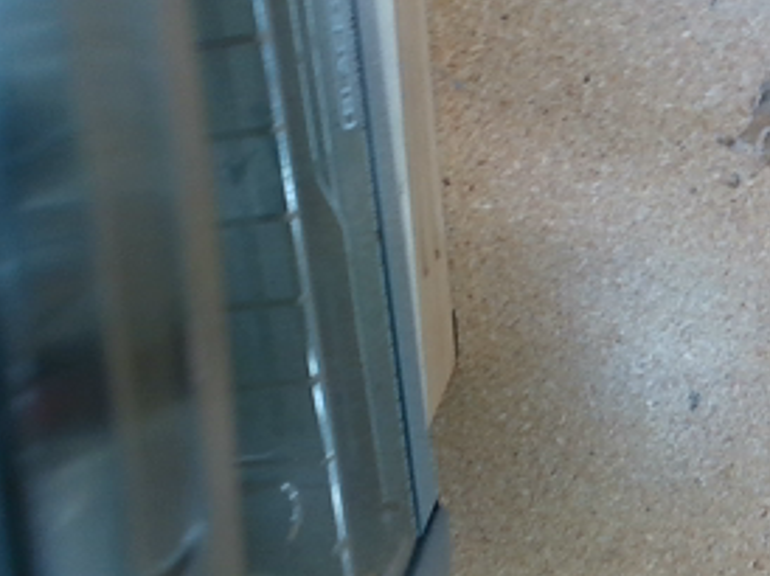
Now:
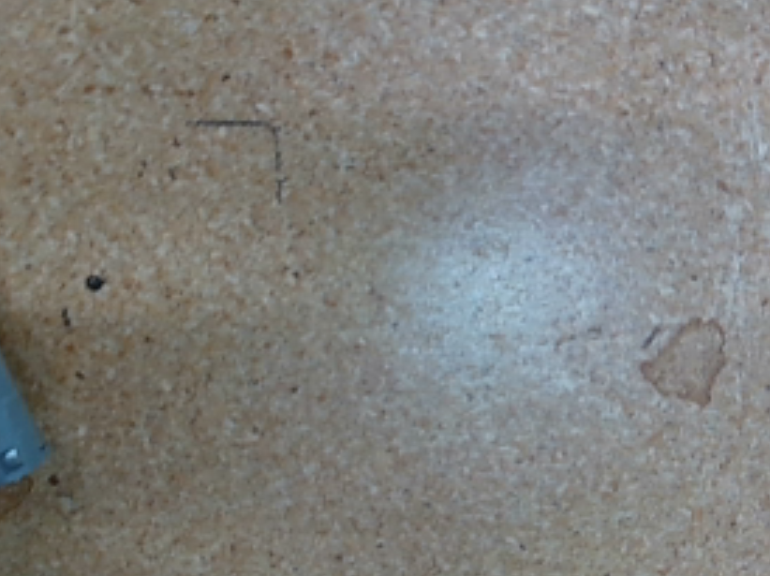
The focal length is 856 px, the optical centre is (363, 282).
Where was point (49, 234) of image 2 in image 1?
out of view
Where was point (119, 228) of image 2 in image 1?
out of view
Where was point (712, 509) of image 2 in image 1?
out of view
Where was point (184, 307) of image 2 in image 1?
out of view
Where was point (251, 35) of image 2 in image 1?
out of view
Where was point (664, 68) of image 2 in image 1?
out of view
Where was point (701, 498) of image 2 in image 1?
out of view
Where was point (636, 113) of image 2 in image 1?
out of view
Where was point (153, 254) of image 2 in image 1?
out of view
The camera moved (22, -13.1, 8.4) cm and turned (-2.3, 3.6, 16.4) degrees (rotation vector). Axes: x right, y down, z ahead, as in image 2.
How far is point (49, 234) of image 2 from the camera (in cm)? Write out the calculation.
In image 1: out of view, so can't triangulate
Depth by eye ≈ 17.5 cm
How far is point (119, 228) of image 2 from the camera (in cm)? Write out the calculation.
In image 1: out of view, so can't triangulate
Depth by eye ≈ 17.3 cm
